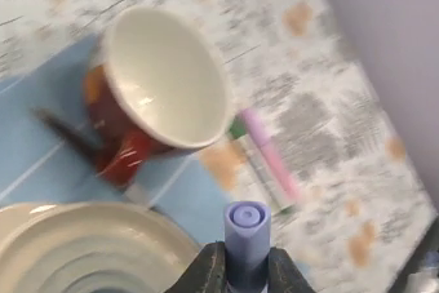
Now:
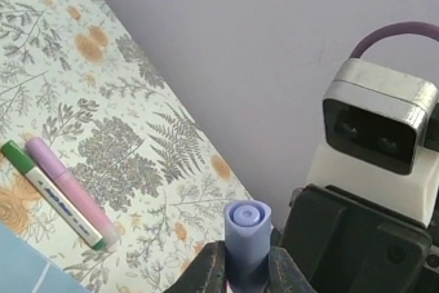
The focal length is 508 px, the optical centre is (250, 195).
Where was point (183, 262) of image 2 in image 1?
[352, 237]
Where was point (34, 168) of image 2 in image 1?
[245, 135]
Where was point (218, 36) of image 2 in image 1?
[419, 18]
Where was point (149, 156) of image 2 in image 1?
[335, 132]
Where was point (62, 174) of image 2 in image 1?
[267, 143]
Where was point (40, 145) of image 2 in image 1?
[253, 115]
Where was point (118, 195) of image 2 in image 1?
[306, 166]
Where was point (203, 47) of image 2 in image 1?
[401, 27]
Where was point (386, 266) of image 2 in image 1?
moved
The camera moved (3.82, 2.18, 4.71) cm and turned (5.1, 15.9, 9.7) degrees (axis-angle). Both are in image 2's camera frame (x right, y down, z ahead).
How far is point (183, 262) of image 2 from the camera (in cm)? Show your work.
Same point in image 1: (352, 237)
Lens distortion: small
With the camera's turn undone = (352, 237) rotated by (-5.1, -15.9, -9.7) degrees = (220, 276)
Shift in x = 220 - 183 = 37 px
Pixels from centre = 220 - 250 = -30 px
Depth = (focal length × move right - pixels from centre × move ahead) / shift = (508 × 3.82 - (-30) × 4.71) / 37 = (1940.56 - (-141.3)) / 37 = 2081.86 / 37 = 56.3 cm
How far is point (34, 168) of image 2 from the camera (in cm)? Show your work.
Same point in image 1: (245, 135)
Lens distortion: small
With the camera's turn undone = (245, 135) rotated by (-5.1, -15.9, -9.7) degrees = (94, 193)
Shift in x = 94 - 34 = 60 px
Pixels from centre = 94 - 250 = -156 px
Depth = (focal length × move right - pixels from centre × move ahead) / shift = (508 × 3.82 - (-156) × 4.71) / 60 = (1940.56 - (-734.76)) / 60 = 2675.32 / 60 = 44.6 cm
